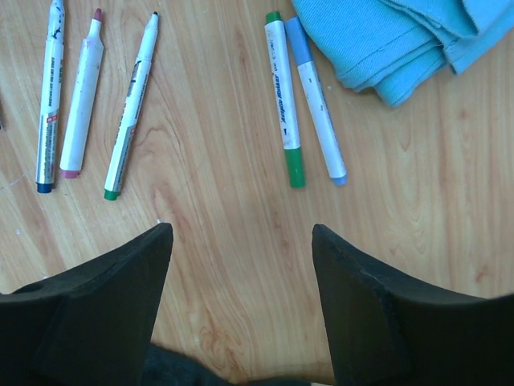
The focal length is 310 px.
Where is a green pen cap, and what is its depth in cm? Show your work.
Position in the image: (295, 166)
Edges: (292, 149), (298, 188)
Size in the image = √((298 − 292)² + (188 − 149)²) = 39 px
Actual size ≈ 3.0 cm
Depth = focal length × actual size ÷ size in the image = 310 × 3.0 ÷ 39 = 23.8 cm
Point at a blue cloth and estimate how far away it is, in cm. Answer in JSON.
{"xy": [401, 40], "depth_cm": 20.0}
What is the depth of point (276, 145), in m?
0.236
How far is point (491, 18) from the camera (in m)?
0.181
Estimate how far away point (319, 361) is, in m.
0.287
